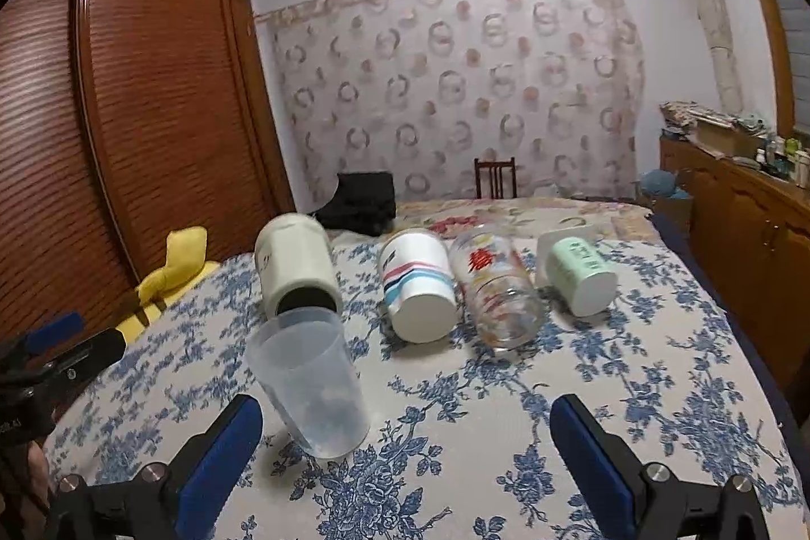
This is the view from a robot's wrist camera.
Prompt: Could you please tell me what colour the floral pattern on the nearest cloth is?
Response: Blue

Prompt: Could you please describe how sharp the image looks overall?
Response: The image is somewhat soft and grainy, though the main objects are still clear.

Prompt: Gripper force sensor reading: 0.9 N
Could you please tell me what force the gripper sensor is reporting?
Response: 0.9 N

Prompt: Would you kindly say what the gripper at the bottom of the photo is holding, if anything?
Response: Nothing; its jaws are open and empty.

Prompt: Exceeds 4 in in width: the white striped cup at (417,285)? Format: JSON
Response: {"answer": false}

